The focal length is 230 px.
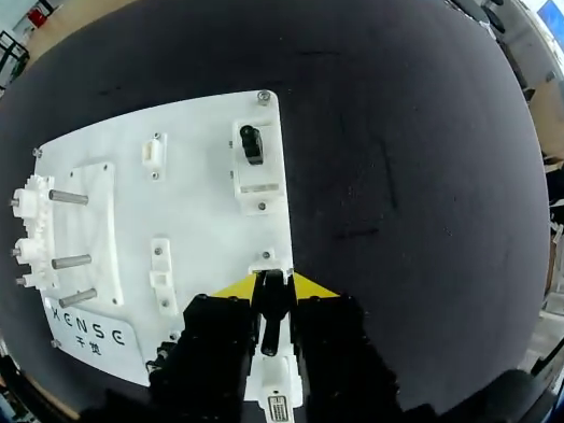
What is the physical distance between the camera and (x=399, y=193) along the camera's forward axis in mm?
164

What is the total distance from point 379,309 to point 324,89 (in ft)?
0.61

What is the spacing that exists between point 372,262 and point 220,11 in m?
0.29

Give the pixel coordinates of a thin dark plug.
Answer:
(268, 319)

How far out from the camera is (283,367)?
0.11 metres

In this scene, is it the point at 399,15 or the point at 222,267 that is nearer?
the point at 222,267

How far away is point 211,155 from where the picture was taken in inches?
5.98

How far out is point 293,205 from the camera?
0.529 feet

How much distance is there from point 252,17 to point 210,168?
168 millimetres

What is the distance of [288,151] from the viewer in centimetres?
16.3

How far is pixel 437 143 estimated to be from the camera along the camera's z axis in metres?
0.17

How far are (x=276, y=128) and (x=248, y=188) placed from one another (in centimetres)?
4.1

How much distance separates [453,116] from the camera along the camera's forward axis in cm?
17.0

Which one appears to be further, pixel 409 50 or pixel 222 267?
pixel 409 50

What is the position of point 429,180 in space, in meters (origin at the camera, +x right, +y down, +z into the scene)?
(0.128, -0.025, 0.166)

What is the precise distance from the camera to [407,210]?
164 millimetres

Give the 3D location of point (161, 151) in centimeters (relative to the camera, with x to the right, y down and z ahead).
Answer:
(-8.9, -4.3, 14.8)
